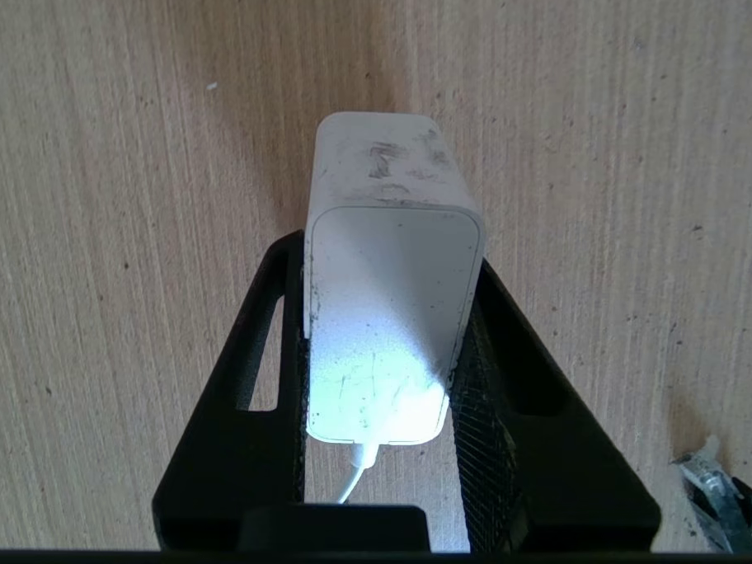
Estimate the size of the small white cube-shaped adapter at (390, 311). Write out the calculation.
Physical size ≈ 7.3 cm
Endpoints: (384, 443), (401, 113)
Apparent size = √((401 − 384)² + (443 − 113)²) = 330 px
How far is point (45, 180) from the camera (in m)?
0.144
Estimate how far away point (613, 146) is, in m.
0.142
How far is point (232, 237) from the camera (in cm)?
14.9
